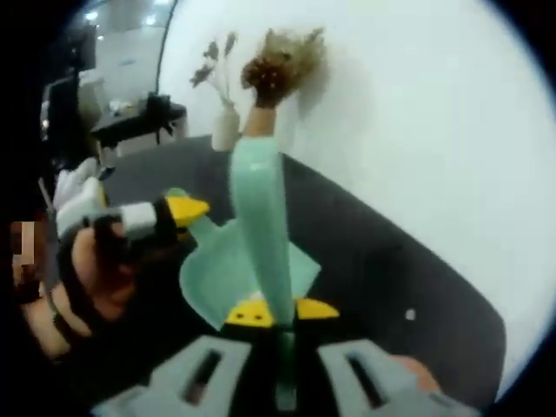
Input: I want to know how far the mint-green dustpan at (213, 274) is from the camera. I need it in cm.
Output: 17 cm
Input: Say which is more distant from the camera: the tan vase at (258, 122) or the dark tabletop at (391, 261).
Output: The tan vase
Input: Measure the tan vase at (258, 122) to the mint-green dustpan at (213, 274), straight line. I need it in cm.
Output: 32 cm
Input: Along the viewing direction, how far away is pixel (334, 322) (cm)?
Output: 8 cm
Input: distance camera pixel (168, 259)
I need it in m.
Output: 0.20 m
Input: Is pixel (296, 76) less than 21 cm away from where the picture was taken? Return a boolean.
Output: False
